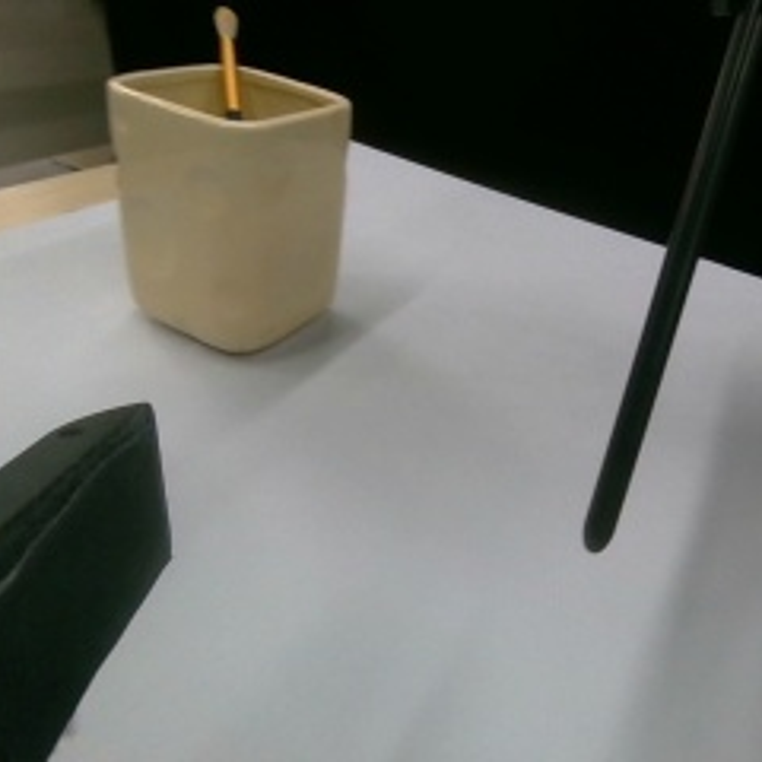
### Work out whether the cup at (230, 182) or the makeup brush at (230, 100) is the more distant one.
Looking at the cup at (230, 182) and the makeup brush at (230, 100), the one further back is the makeup brush.

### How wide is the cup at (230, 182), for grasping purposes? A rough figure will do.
The cup at (230, 182) is roughly 4 inches across.

